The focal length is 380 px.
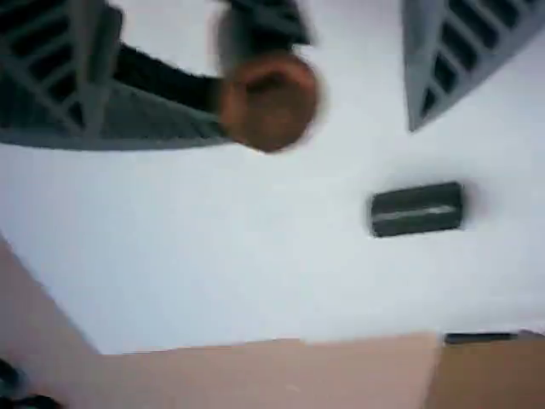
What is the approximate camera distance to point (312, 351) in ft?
0.800

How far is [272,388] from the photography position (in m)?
0.239

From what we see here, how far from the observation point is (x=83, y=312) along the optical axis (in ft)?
0.794

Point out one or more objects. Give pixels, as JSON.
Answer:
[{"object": "bolt", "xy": [267, 100]}]

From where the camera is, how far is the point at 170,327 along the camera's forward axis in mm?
246
